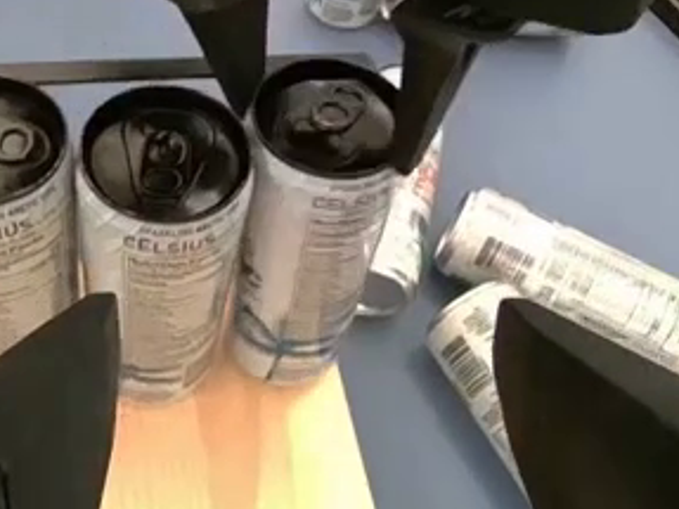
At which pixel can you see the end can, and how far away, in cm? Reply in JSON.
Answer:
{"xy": [315, 221], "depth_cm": 25.5}

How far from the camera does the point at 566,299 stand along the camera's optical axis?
17.12 inches

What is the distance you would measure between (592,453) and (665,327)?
0.38m

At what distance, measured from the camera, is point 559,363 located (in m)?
0.09

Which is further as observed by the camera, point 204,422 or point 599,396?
point 204,422

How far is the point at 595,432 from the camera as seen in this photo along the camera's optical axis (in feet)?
0.28

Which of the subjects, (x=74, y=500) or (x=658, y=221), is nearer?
(x=74, y=500)

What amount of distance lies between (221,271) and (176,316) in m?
0.02

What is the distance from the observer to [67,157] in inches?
8.77

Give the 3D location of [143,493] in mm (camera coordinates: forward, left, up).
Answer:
(319, 83, -99)

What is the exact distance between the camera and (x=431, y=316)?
457 mm

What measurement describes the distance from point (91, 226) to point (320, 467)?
0.17m

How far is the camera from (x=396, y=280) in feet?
1.34

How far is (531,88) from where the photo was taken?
0.58 meters

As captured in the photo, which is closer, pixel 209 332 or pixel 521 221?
pixel 209 332

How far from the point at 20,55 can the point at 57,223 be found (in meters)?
0.31

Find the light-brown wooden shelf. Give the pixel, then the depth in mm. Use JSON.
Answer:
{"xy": [221, 481], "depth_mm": 331}

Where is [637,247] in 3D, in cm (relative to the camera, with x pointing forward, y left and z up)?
(52.6, -19.3, 0.6)

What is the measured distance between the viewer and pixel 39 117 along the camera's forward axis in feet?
0.74
